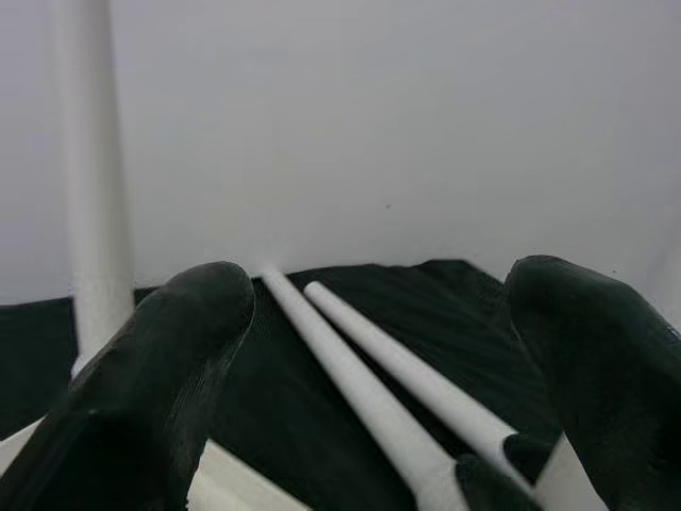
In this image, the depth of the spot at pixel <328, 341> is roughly 0.44 m.
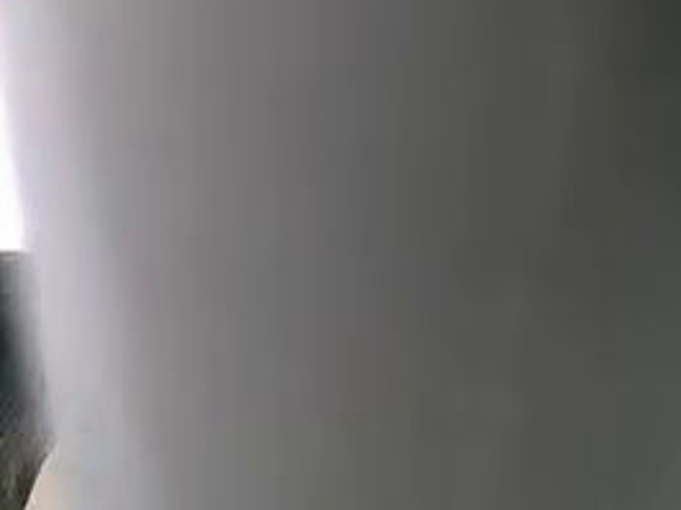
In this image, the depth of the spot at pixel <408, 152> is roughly 0.04 m.
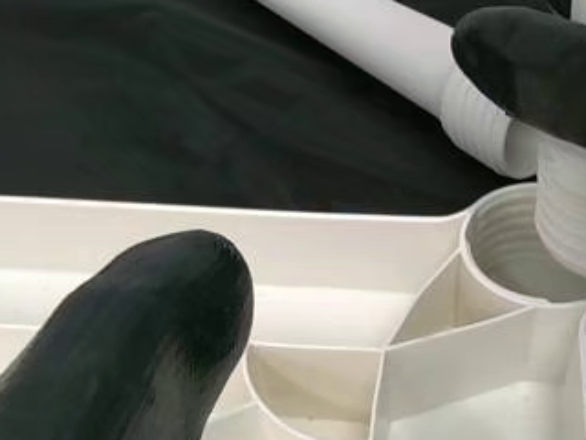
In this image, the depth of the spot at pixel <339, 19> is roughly 0.33 m.
